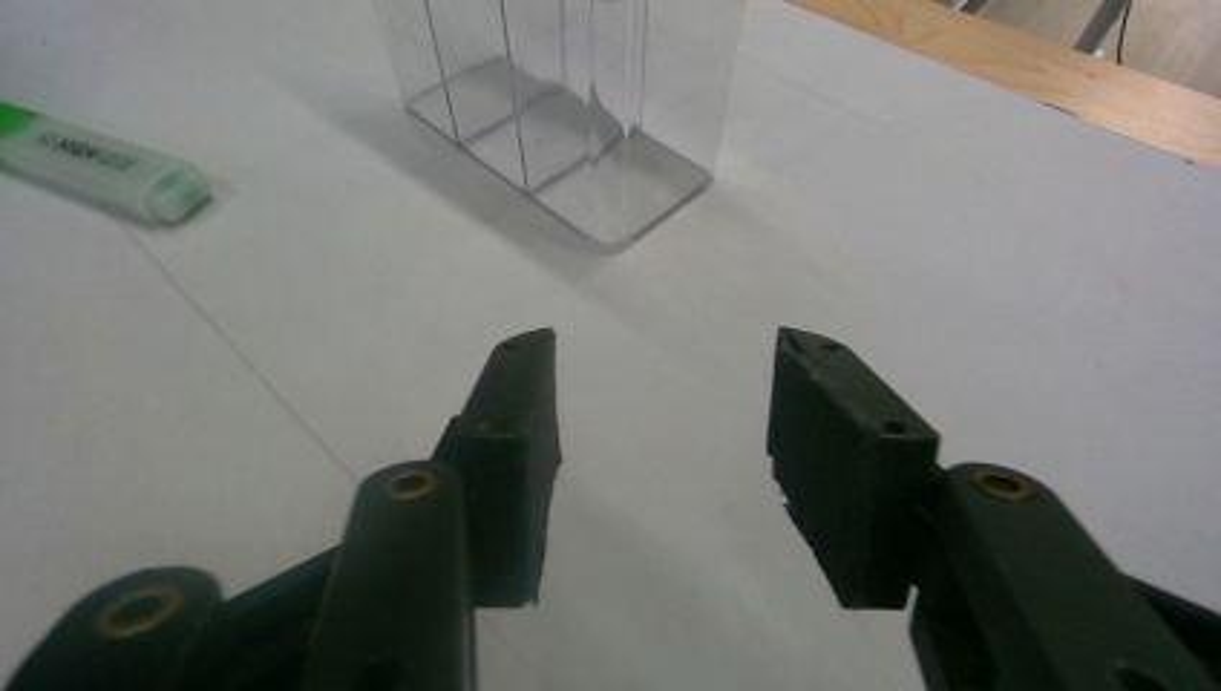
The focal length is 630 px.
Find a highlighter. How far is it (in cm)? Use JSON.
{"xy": [99, 165], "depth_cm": 22.3}
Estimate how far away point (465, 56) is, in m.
0.21
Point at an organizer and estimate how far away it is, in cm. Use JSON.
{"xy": [577, 99], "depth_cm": 17.4}
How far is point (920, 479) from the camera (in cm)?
7.2
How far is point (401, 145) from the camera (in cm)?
25.1
